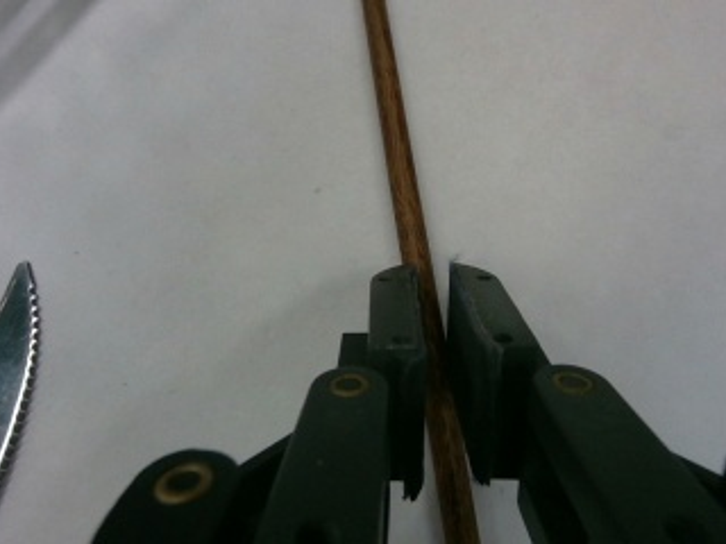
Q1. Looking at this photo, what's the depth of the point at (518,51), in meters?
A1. 0.119

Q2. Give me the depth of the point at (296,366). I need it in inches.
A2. 4.4

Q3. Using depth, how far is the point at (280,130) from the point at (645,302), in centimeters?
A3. 9.5

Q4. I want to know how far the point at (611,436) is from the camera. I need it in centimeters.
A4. 5.7

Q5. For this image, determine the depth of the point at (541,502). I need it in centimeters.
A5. 6.7

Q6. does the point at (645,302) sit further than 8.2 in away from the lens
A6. Nope.

